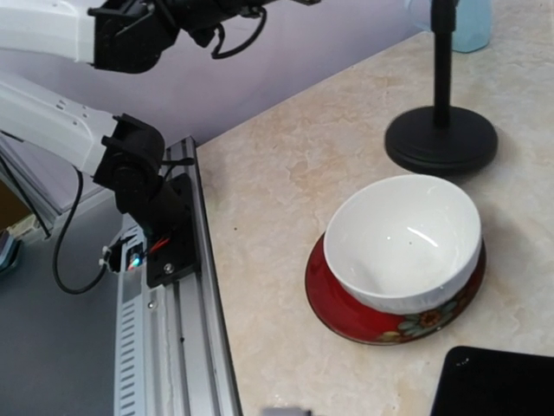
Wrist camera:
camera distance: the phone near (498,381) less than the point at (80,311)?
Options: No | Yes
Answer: Yes
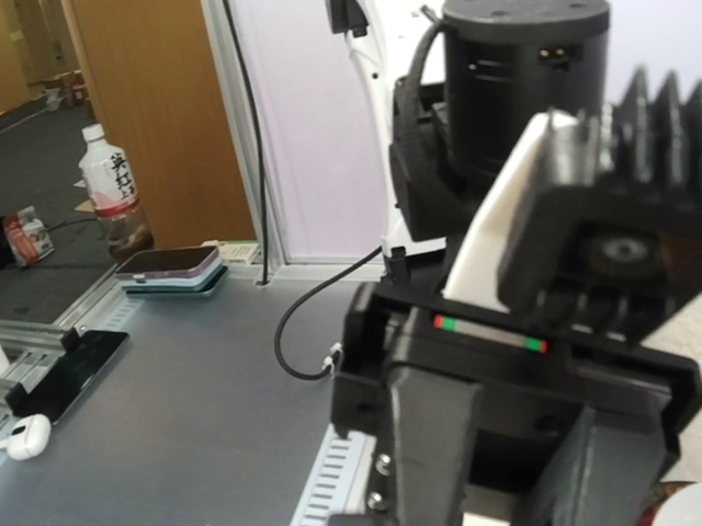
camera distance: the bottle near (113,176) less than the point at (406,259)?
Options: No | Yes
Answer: No
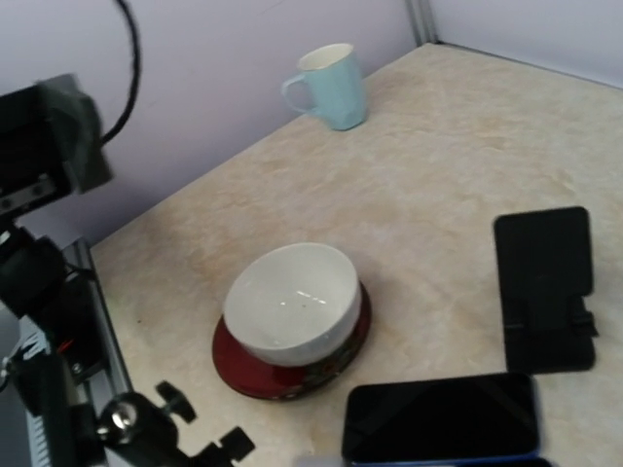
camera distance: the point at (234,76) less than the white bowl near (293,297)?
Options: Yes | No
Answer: No
